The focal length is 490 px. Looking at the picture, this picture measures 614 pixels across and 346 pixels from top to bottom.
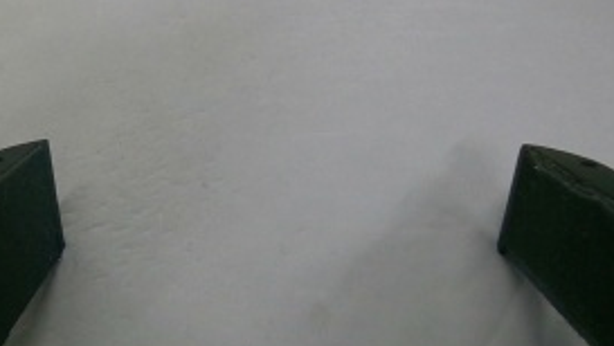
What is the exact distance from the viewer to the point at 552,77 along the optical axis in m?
0.123

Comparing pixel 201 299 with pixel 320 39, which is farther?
pixel 320 39

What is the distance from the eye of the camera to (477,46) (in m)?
0.124

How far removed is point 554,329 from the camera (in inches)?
3.74

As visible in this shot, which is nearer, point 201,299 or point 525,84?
point 201,299

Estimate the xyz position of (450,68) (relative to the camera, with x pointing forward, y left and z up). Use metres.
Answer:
(0.120, -0.033, 0.025)

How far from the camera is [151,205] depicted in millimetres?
94

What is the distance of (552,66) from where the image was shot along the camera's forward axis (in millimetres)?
124

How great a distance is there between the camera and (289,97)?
0.360 feet

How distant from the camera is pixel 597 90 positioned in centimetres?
12.2

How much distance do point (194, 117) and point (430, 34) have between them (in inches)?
2.43

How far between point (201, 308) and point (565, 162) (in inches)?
2.57

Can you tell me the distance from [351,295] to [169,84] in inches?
2.36

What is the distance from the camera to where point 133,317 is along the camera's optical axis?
8.4cm

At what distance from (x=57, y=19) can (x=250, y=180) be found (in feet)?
0.208

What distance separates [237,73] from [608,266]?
7.8 cm

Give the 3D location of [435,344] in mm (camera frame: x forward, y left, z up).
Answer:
(90, -23, -31)

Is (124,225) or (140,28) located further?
(140,28)

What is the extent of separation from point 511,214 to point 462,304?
1.9 cm

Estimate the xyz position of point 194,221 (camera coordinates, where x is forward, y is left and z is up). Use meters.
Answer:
(0.094, 0.022, -0.010)

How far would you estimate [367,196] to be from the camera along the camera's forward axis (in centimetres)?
10.2
